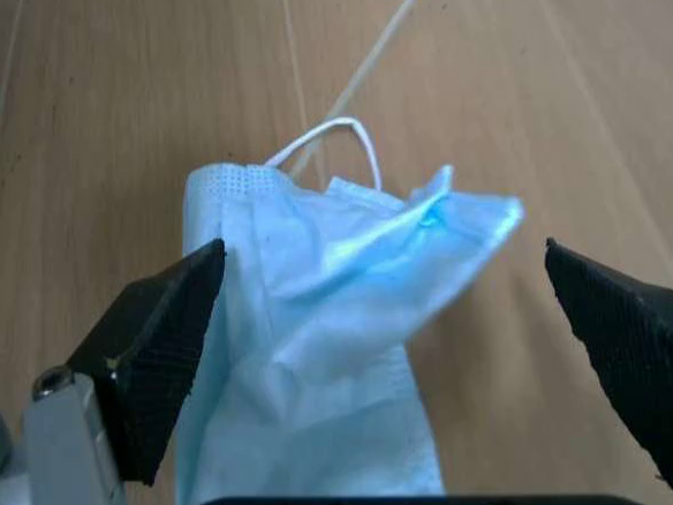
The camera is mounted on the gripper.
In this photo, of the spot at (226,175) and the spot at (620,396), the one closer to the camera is the spot at (620,396).
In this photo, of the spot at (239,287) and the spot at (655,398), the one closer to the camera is the spot at (655,398).
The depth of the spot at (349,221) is fourteen centimetres.
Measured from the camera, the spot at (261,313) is thirteen centimetres away.
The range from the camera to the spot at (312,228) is fourteen centimetres.
